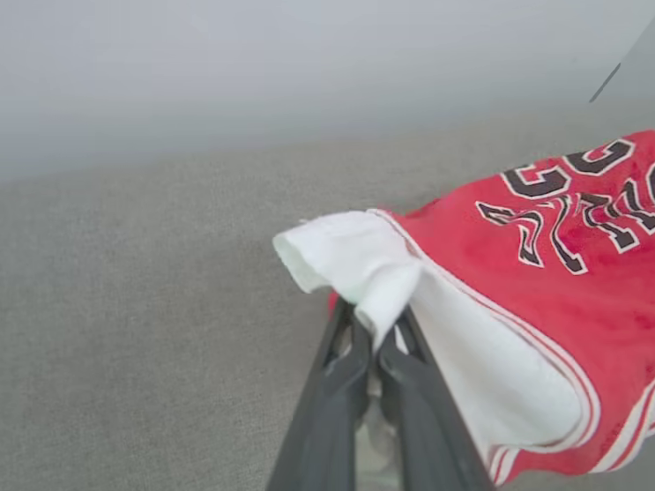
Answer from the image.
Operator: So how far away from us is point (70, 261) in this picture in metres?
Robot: About 0.363 meters.
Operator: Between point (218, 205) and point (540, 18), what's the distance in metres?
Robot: About 0.484 meters.
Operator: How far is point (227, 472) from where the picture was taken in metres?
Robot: About 0.295 meters.
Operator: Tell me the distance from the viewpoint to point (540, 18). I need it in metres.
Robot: About 0.536 meters.
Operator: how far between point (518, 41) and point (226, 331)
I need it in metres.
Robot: About 0.532 meters.
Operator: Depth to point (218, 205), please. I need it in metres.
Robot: About 0.398 meters.
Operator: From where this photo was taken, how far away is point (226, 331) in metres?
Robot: About 0.339 meters.
